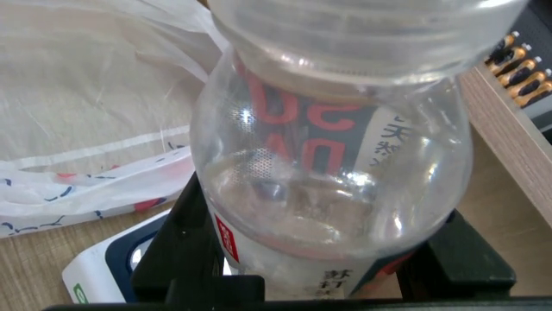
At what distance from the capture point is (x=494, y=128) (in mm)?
220

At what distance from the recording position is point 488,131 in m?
0.22

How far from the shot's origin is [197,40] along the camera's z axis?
0.29 m
